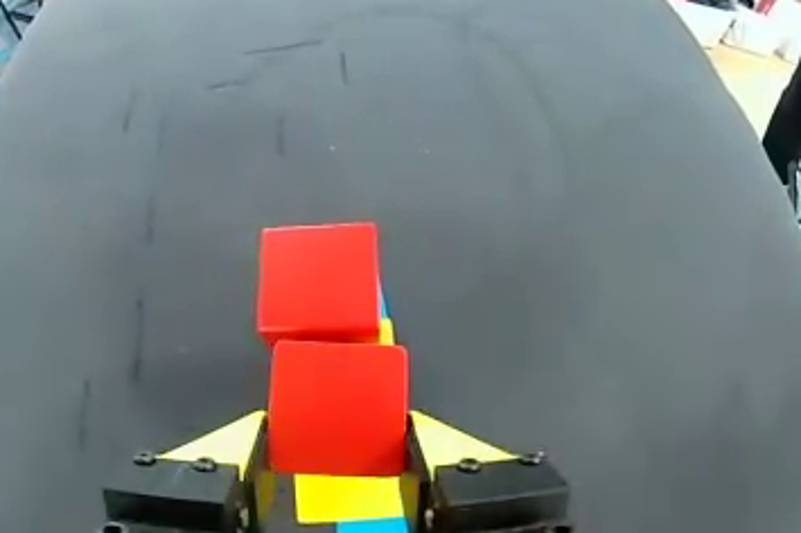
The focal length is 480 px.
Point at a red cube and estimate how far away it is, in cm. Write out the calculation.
Position in the image: (337, 396)
Opposite edges: (267, 406), (407, 411)
Apparent size = sqrt((407 - 267)^2 + (411 - 406)^2) = 140 px
Physical size ≈ 3.1 cm
Depth = focal length * physical size / apparent size = 480 * 3.1 / 140 = 10.6 cm
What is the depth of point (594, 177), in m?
0.266
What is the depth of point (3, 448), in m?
0.212
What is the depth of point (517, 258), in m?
0.245
